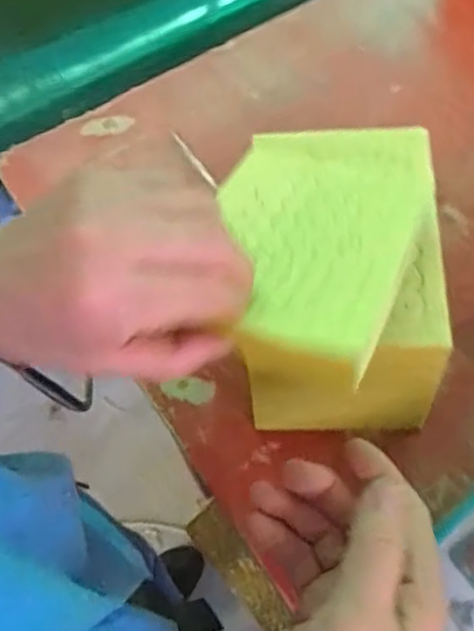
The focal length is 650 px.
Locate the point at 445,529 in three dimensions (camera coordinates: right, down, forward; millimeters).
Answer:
(120, 123, 358)

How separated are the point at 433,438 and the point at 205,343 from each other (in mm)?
228

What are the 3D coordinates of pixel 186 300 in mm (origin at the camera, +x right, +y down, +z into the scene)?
(-20, -6, 266)

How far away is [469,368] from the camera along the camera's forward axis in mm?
461

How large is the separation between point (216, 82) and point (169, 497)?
938 millimetres

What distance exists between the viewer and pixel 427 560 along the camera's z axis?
11.33 inches

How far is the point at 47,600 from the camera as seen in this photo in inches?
9.84

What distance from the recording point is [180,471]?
1.334m

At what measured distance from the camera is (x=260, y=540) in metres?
0.312

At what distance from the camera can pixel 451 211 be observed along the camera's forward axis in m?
0.527

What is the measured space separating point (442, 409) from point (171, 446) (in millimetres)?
954

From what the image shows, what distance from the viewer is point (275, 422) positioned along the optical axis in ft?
1.464

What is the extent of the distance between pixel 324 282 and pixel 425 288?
0.085m

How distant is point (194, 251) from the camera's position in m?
0.266

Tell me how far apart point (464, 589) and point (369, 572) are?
130mm

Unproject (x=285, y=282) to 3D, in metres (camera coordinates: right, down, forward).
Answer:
(0.025, -0.016, 0.322)

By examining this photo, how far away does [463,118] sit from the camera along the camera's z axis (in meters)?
0.573
